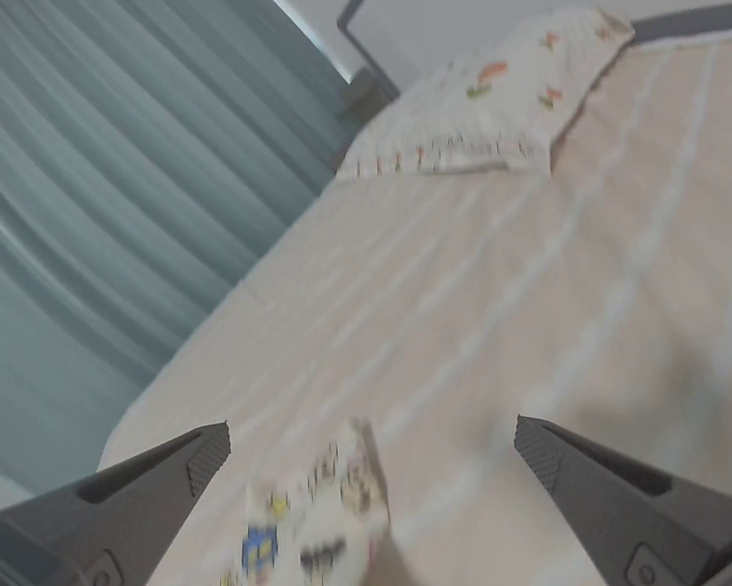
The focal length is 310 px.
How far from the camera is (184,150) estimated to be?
3.645 ft

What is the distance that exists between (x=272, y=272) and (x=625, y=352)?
79.0 cm

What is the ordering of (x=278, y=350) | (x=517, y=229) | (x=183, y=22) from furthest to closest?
(x=183, y=22) → (x=278, y=350) → (x=517, y=229)

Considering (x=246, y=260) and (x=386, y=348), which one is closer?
(x=386, y=348)

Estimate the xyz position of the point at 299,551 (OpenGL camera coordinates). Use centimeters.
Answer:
(-4.9, -19.2, -18.9)

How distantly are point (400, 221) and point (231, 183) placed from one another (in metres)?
1.060

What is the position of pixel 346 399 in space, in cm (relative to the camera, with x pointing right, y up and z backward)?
(-1.9, -10.3, -29.4)

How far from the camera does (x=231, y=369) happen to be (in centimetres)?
56.1

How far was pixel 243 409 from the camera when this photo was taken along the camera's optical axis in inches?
16.58

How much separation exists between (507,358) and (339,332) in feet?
0.726

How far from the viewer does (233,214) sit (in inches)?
50.00

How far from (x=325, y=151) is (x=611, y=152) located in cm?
135.6

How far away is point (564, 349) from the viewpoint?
17.7cm

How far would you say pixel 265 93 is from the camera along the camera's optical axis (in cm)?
117.1

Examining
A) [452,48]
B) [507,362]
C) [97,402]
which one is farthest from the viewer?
[97,402]

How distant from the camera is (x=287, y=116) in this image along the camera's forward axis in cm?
126.3

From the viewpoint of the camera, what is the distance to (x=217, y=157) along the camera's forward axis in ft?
3.850

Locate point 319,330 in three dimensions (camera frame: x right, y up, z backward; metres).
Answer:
(-0.064, -0.052, -0.422)

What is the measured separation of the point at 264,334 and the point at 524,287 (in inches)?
18.12

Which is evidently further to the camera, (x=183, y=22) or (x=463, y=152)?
(x=183, y=22)

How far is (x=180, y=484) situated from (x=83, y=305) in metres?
1.641

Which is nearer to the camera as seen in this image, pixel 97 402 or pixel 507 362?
pixel 507 362

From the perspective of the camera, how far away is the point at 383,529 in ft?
0.553
